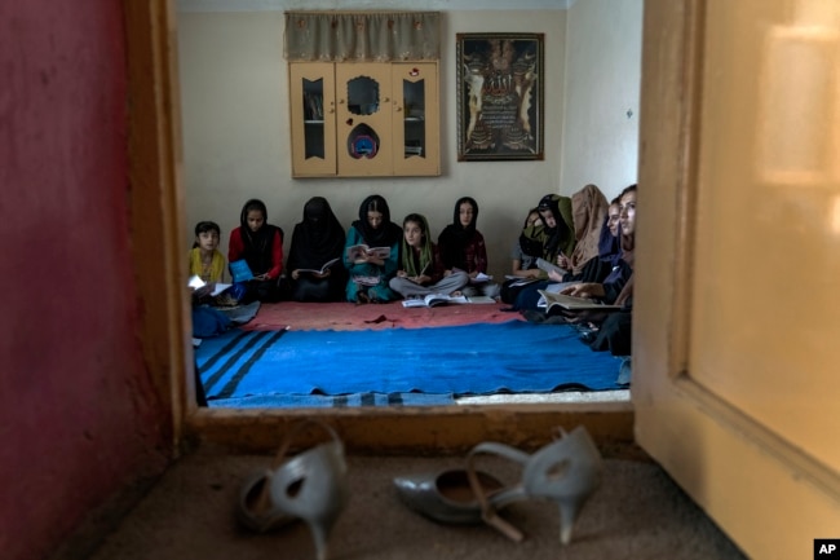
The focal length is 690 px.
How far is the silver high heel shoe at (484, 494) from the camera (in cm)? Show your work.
Opposite edges: (399, 497), (601, 459)
True size across the line of sight ~ 23.6 cm
Size in the image = sqrt((601 - 399)**2 + (497 - 459)**2) = 206 px
Distance from the camera = focal length * true size / size in the image = 690 * 23.6 / 206 = 79.0 cm
